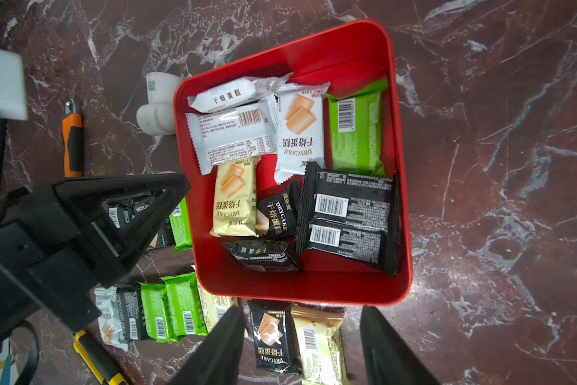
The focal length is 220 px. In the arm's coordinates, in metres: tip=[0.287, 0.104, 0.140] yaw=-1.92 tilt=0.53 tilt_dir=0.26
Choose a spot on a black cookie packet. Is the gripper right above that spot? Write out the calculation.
Black cookie packet: pixel (348, 218)
Where the gripper would land: (340, 248)
Gap right in the picture ≈ 0.008 m
Gap up in the picture ≈ 0.027 m
Picture right, in the arm's axes = (cos(yaw), sin(yaw)) = (cos(-1.92), sin(-1.92)) = (-0.342, -0.940)
Picture up, in the arm's axes = (-sin(yaw), cos(yaw)) = (0.940, -0.342)
Move = gap right × picture right + gap up × picture up = 0.008 × (-0.342, -0.940) + 0.027 × (0.940, -0.342) = (0.023, -0.017) m
New position = tip + move = (0.287, 0.104) + (0.023, -0.017) = (0.310, 0.087) m
Distance to move = √(0.023² + (-0.017)²) = 0.029 m
Lined up (within 0.02 m)? 0.029 ≥ 0.02, so no
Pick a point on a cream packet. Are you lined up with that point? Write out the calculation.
Cream packet: pixel (298, 99)
Where the gripper would land: (340, 248)
Gap right in the picture ≈ -0.041 m
Gap up in the picture ≈ 0.128 m
Picture right, in the arm's axes = (cos(yaw), sin(yaw)) = (cos(-1.92), sin(-1.92)) = (-0.342, -0.940)
Picture up, in the arm's axes = (-sin(yaw), cos(yaw)) = (0.940, -0.342)
Move = gap right × picture right + gap up × picture up = -0.041 × (-0.342, -0.940) + 0.128 × (0.940, -0.342) = (0.134, -0.005) m
New position = tip + move = (0.287, 0.104) + (0.134, -0.005) = (0.421, 0.099) m
Distance to move = √(0.134² + (-0.005)²) = 0.134 m
Lined up (within 0.02 m)? 0.134 ≥ 0.02, so no
